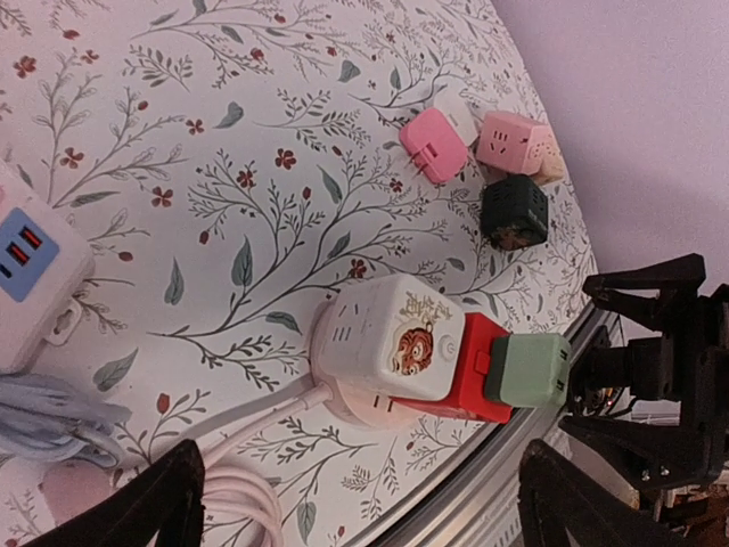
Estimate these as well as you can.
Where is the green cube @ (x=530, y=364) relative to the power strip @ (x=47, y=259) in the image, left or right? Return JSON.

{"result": "right"}

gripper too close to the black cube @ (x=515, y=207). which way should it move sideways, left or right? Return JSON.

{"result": "left"}

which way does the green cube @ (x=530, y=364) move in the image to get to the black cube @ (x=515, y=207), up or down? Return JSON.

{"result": "up"}

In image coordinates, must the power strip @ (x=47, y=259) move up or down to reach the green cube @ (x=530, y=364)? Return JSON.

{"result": "down"}

